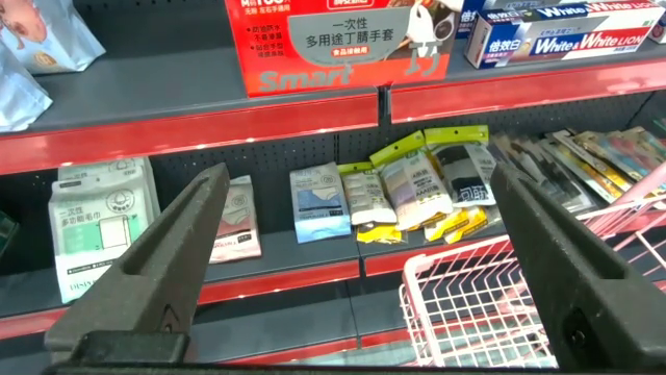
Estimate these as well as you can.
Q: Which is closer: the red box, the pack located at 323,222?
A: red box
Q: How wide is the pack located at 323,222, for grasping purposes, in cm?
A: 11.1
